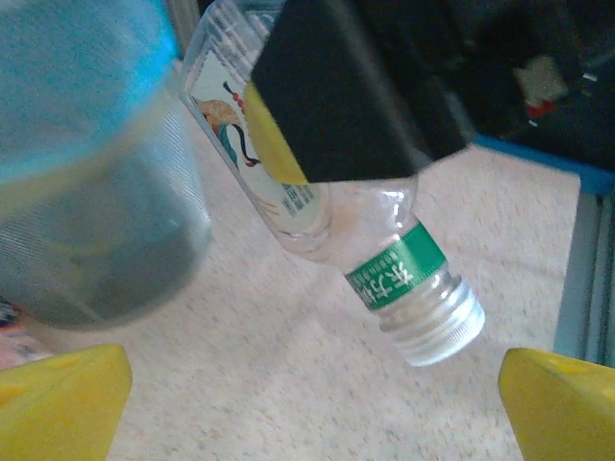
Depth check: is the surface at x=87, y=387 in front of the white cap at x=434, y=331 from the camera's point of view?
Yes
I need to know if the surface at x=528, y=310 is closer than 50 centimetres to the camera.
Yes
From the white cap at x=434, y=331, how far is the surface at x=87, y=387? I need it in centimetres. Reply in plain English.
The 3D distance between the white cap at x=434, y=331 and the surface at x=87, y=387 comes to 11.4 centimetres.
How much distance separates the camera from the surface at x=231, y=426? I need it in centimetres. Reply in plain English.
Looking through the camera, the surface at x=231, y=426 is about 30.4 centimetres away.
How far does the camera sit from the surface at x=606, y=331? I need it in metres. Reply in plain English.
The estimated depth of the surface at x=606, y=331 from the camera is 0.354 metres.
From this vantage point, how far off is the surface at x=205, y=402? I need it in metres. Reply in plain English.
The estimated depth of the surface at x=205, y=402 from the camera is 0.316 metres.
